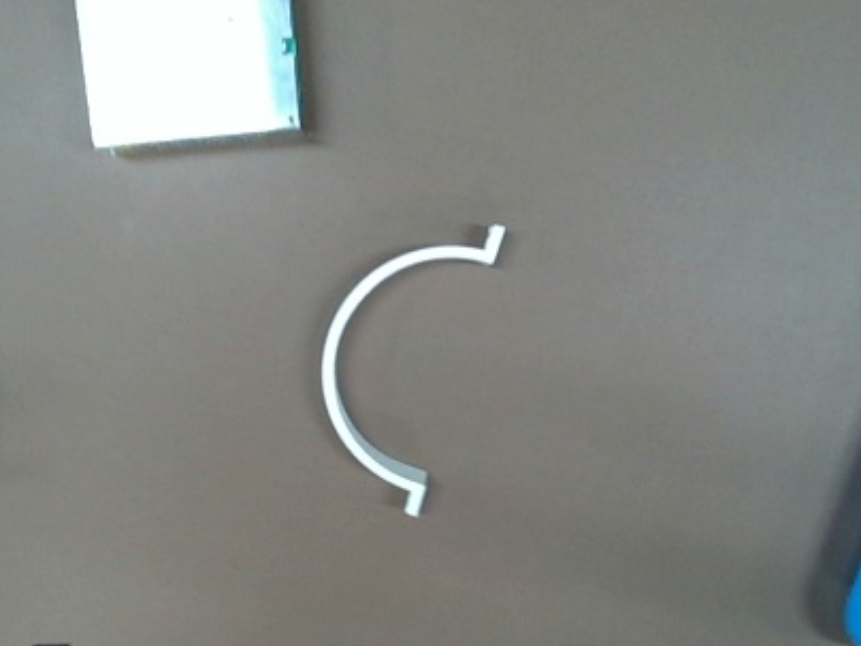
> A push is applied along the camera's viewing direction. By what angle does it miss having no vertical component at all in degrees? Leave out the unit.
84
